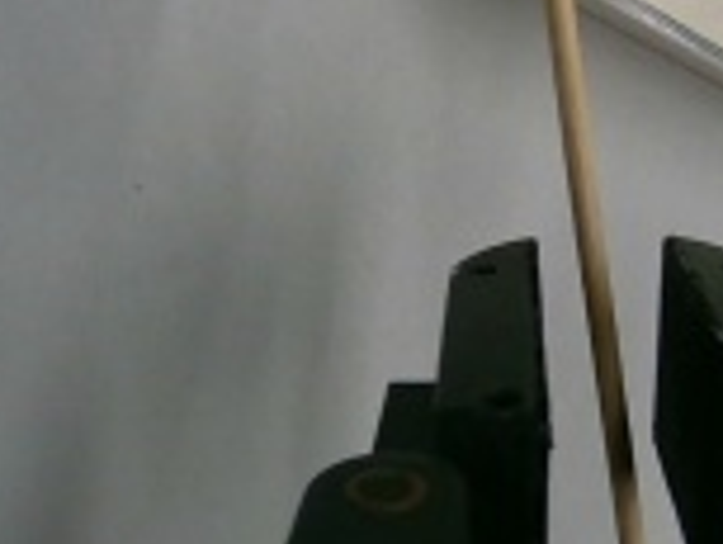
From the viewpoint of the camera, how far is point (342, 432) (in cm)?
13.0

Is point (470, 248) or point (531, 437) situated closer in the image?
point (531, 437)

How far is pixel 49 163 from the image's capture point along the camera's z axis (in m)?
0.108

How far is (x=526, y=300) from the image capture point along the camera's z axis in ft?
0.281

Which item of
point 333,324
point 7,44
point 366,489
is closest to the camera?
point 366,489

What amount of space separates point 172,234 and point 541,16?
0.069 m

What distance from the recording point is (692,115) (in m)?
0.177

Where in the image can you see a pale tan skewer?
[588,262]

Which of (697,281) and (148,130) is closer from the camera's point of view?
(697,281)

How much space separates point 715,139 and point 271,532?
11.0cm

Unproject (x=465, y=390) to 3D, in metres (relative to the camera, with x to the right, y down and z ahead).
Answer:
(0.008, 0.009, 0.074)

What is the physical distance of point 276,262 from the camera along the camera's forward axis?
12.5 centimetres

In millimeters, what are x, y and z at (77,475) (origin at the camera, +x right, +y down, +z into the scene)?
(-28, 21, 110)

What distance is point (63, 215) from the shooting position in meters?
0.109

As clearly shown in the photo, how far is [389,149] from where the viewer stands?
0.442 feet

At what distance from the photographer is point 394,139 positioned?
13.5 cm

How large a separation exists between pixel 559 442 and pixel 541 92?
0.176 ft
